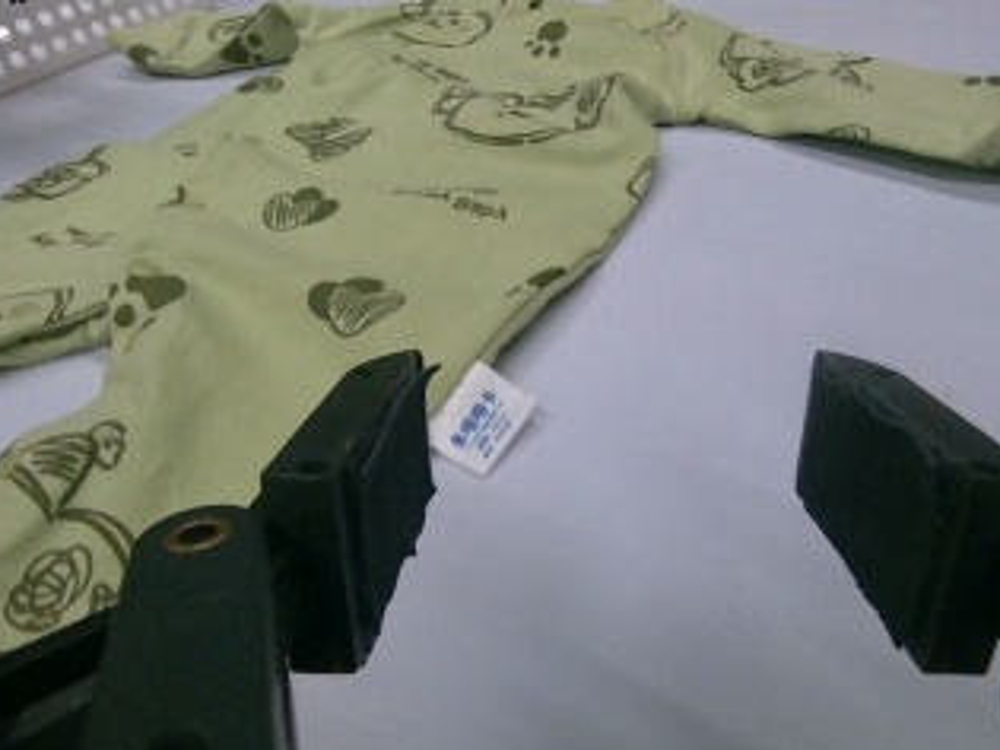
pixel of the small white care label	(484, 417)
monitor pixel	No monitor visible
